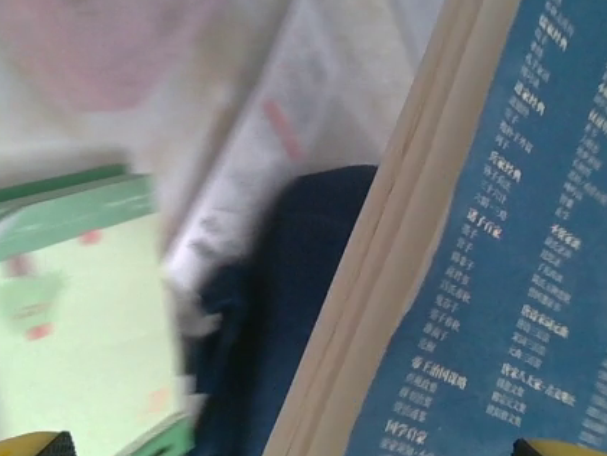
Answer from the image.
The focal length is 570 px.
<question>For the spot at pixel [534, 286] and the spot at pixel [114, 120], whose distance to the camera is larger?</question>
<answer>spot at pixel [114, 120]</answer>
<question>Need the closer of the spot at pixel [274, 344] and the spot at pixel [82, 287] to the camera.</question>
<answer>spot at pixel [82, 287]</answer>
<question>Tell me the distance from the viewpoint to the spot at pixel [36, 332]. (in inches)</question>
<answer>8.4</answer>
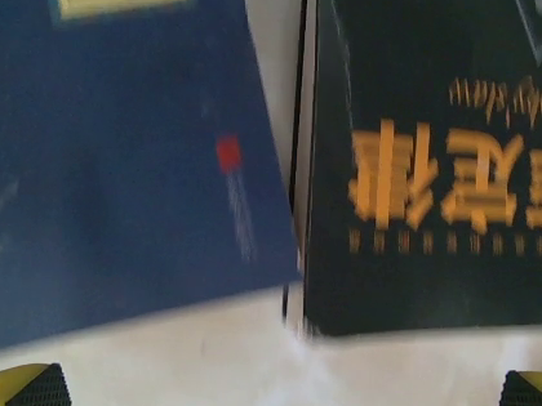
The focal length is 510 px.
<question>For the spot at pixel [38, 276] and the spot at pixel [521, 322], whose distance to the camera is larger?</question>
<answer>spot at pixel [521, 322]</answer>
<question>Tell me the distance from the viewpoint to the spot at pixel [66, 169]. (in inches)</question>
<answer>5.0</answer>
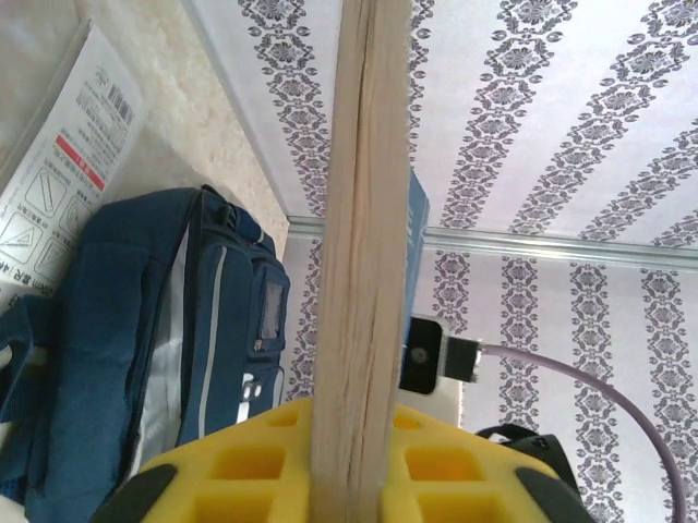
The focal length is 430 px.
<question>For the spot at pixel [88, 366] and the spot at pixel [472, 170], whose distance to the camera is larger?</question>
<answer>spot at pixel [472, 170]</answer>
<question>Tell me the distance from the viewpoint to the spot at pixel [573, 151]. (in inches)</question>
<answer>23.9</answer>
